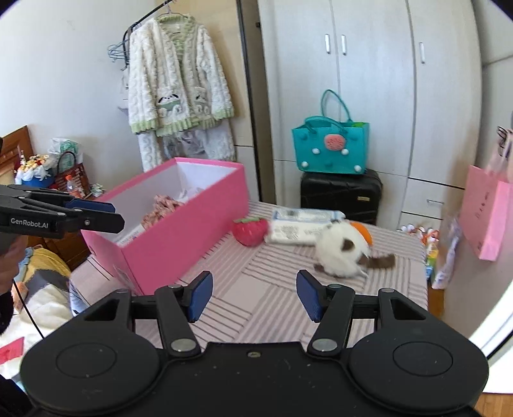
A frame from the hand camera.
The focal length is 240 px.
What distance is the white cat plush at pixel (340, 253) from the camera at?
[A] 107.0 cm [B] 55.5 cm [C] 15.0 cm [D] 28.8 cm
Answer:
[D]
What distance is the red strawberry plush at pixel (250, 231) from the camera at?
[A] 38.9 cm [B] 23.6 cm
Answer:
[A]
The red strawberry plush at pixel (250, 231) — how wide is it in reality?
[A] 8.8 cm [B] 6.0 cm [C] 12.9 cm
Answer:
[B]
